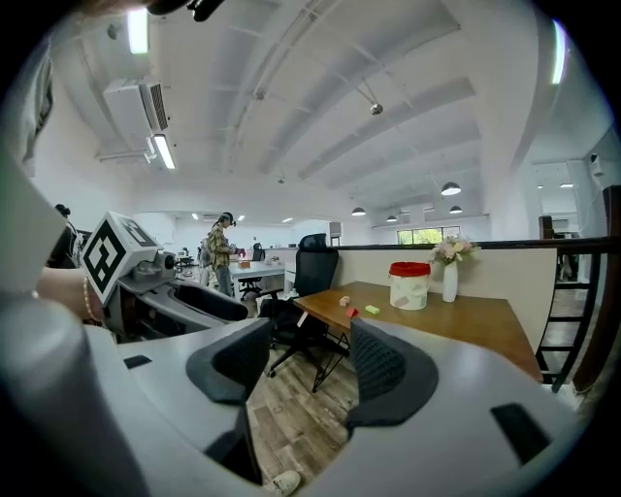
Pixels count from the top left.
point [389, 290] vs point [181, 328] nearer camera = point [181, 328]
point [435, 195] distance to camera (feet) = 14.5
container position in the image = [408, 284]
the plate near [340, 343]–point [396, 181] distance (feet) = Plate not found.
